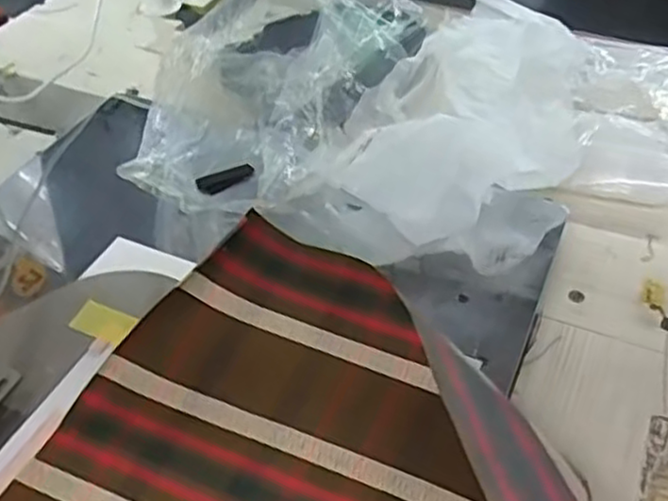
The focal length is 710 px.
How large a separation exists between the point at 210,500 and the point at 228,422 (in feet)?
0.16

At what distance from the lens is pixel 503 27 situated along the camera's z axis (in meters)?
0.65

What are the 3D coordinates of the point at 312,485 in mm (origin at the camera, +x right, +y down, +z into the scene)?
(-11, 134, 420)

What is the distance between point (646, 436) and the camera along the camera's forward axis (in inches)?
17.68

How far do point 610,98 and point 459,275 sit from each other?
10.57 inches

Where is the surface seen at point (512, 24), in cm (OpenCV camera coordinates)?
(17.2, -21.8, 66.0)

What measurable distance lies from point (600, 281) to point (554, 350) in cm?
7.8

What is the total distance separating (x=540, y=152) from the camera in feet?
1.82

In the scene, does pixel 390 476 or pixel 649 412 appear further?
pixel 649 412

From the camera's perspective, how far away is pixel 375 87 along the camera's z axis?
66.3 cm

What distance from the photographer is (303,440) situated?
1.434 ft

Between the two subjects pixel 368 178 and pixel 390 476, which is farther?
pixel 368 178

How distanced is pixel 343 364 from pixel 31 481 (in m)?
0.19

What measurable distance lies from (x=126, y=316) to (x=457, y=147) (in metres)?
0.27

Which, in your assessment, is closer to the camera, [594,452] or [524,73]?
[594,452]

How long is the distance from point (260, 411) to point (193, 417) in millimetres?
41

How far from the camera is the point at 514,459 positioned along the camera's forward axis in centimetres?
37.8

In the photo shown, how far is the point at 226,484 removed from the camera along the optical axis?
0.42m

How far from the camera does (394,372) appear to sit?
1.523ft

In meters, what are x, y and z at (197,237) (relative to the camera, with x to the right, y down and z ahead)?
(-0.110, -0.012, 0.591)

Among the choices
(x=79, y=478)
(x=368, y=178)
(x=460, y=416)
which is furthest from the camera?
(x=368, y=178)

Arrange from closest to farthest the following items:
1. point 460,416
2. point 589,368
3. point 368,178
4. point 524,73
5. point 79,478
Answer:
point 460,416 → point 79,478 → point 589,368 → point 368,178 → point 524,73

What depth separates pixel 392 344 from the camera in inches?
18.65
